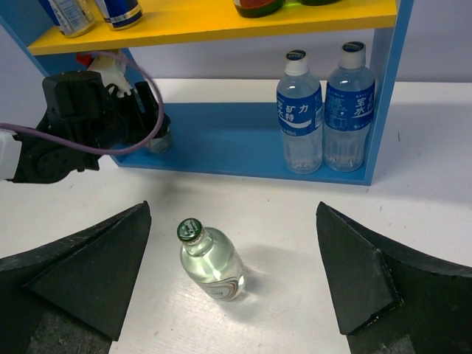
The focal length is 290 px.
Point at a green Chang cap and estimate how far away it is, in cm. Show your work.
Location: (189, 230)
Endpoints: (179, 239), (198, 220)
Size in pixels = √((198 - 179)² + (239 - 220)²) = 27 px
Real size ≈ 2.6 cm
Depth = focal length · real size / size in pixels = 290 · 2.6 / 27 = 27.9 cm
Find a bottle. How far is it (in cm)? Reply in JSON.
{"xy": [351, 82], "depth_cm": 36.6}
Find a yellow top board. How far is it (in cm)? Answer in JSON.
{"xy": [171, 21], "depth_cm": 36.7}
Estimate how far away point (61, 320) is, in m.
0.079
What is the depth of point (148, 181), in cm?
58.4
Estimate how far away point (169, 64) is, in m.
0.784
